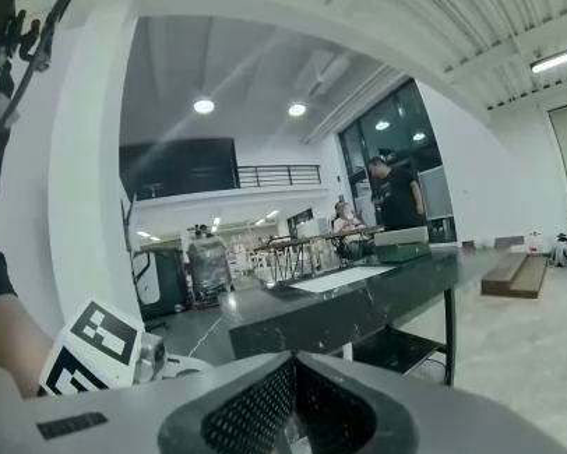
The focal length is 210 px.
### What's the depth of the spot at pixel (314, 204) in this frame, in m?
7.055 metres

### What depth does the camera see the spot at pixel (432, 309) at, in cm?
164.5 centimetres

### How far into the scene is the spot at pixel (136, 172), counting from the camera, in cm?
564.1 centimetres

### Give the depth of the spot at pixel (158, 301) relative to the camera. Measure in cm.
283.6 centimetres

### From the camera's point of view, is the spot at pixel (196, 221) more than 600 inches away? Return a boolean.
False

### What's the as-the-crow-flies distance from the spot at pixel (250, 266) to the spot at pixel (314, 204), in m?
2.949 metres

